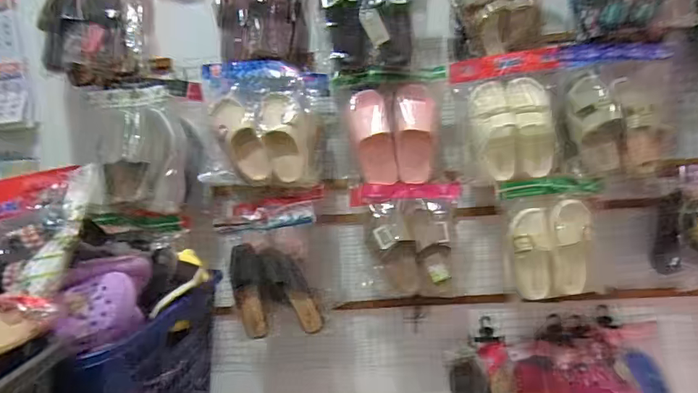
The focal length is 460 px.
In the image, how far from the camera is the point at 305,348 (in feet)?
4.952

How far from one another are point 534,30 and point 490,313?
2.723ft

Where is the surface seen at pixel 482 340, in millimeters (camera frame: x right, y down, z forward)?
(423, 456, 1421)

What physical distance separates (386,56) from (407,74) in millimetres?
71

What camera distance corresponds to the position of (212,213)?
127.4 centimetres

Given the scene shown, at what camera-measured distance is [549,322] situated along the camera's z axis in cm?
135.0

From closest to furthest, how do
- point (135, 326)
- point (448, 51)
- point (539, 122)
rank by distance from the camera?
point (135, 326) → point (539, 122) → point (448, 51)

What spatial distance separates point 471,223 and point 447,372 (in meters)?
0.488

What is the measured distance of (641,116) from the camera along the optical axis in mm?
1108

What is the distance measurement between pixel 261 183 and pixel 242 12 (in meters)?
0.459

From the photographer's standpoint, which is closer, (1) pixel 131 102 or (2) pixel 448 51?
(1) pixel 131 102

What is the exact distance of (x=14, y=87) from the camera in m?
1.451

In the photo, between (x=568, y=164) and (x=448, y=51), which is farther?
(x=448, y=51)

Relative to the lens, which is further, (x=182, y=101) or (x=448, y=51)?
(x=448, y=51)

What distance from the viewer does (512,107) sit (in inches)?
45.77

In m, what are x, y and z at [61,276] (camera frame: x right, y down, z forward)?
(-0.338, 0.095, 0.546)

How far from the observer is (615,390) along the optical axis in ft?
4.000

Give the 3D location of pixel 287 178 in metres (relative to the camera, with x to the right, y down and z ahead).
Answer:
(-0.158, -0.046, 1.191)

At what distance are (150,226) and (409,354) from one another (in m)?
0.866

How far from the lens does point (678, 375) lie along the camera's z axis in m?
1.351

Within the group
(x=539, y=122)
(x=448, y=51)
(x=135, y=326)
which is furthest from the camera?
(x=448, y=51)

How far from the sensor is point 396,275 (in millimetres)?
1227

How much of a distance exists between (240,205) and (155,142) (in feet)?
0.899
